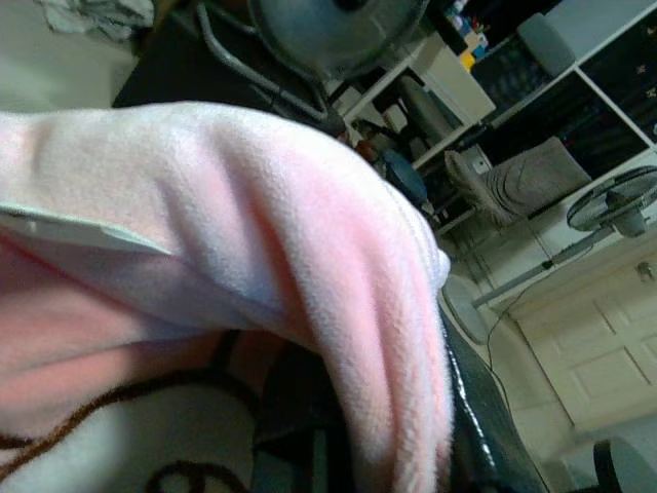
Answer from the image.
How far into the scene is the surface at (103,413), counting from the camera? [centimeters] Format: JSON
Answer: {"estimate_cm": 9.1}
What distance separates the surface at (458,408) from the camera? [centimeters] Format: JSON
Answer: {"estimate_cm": 6.0}
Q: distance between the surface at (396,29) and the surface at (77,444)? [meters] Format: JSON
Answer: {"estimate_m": 1.122}
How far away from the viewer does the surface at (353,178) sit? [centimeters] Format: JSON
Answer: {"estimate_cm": 6.4}
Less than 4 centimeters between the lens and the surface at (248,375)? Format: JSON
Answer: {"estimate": false}
